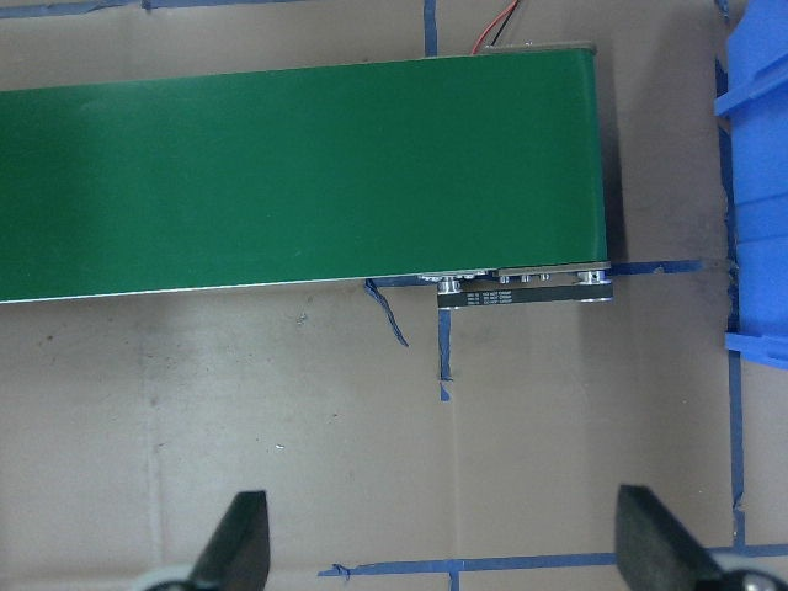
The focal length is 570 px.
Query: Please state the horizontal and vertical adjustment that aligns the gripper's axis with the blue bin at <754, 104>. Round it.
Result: 26 centimeters right / 17 centimeters up
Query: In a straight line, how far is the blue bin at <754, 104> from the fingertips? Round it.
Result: 42 centimeters
